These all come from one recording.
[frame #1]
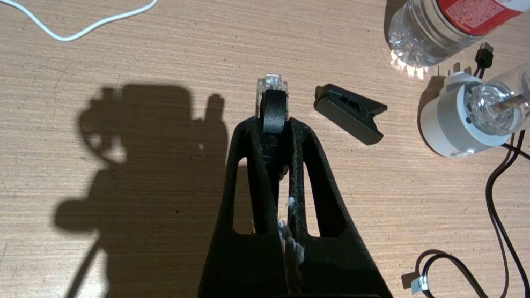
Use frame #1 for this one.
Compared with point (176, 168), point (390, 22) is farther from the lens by 95 millimeters.
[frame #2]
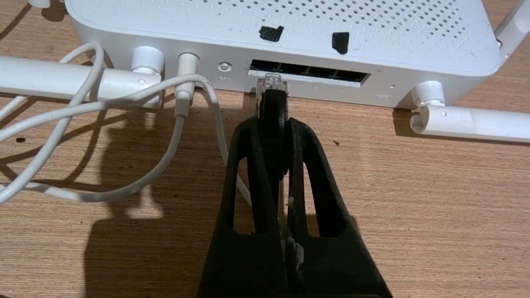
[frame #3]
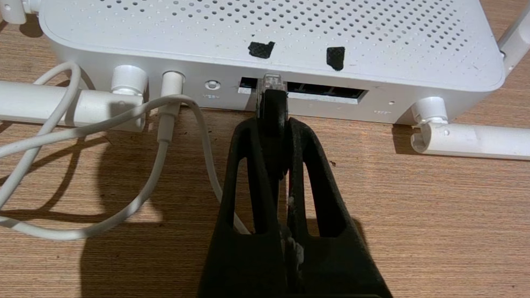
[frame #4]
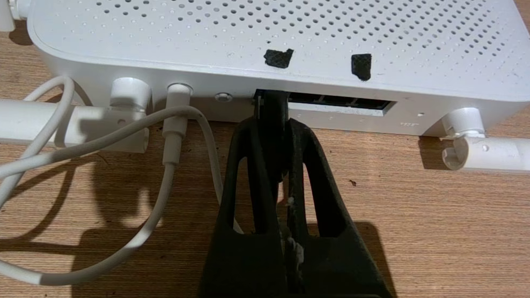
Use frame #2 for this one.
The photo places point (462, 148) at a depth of 189 millimeters.
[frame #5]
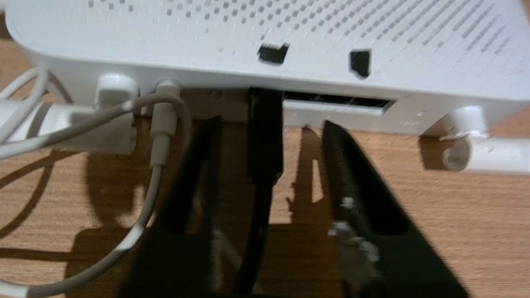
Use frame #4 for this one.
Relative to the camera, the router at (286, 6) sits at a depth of 131 millimeters.
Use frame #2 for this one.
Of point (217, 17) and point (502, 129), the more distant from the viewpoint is point (502, 129).
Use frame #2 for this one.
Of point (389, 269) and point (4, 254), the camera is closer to point (4, 254).
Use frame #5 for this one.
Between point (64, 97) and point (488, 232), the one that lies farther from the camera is point (488, 232).
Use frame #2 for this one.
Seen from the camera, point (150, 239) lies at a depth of 135 millimeters.
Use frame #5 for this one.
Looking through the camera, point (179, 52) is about 108 millimeters away.
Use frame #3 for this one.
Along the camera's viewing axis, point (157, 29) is 130 millimeters out.
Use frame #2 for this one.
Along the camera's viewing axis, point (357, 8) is 162 millimeters out.
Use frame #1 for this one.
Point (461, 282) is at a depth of 291 millimeters.
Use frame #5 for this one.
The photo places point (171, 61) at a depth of 106 millimeters.
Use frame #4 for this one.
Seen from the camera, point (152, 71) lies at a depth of 112 millimeters.
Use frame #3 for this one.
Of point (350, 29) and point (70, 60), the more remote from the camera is point (350, 29).
